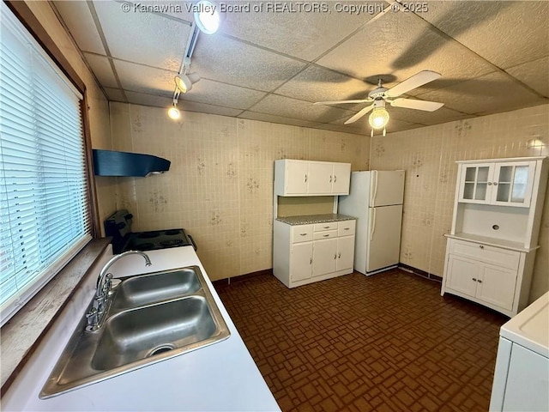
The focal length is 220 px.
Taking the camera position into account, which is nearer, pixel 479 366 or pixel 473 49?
pixel 473 49

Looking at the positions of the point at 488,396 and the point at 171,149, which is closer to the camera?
the point at 488,396

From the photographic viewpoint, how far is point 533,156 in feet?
7.61

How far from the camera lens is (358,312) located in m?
2.46

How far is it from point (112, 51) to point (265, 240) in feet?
8.59

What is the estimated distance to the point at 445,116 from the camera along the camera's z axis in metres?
2.74

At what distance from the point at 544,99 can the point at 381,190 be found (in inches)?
68.8

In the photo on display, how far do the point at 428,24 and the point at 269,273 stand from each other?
10.3ft

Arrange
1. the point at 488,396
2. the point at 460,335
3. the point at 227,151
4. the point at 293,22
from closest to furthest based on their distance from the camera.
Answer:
the point at 293,22, the point at 488,396, the point at 460,335, the point at 227,151

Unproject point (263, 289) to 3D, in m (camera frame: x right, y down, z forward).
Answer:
(-0.14, 1.12, 2.97)

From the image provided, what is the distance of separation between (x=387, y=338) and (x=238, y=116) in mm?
2955

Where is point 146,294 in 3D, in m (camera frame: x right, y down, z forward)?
(-0.85, 0.59, 1.46)

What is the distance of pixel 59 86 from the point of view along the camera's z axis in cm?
118

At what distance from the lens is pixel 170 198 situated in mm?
2672

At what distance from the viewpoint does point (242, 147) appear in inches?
119

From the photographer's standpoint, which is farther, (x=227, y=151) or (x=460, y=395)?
(x=227, y=151)

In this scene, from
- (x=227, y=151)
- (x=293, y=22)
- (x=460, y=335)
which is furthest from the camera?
(x=227, y=151)

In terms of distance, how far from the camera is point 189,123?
8.83ft

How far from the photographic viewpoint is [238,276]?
3193 millimetres

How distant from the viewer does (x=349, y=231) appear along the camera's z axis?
3.34 meters

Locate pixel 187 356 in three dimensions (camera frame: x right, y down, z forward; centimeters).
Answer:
(-31, 54, 79)

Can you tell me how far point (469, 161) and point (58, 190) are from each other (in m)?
3.72

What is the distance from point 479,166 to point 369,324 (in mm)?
2208
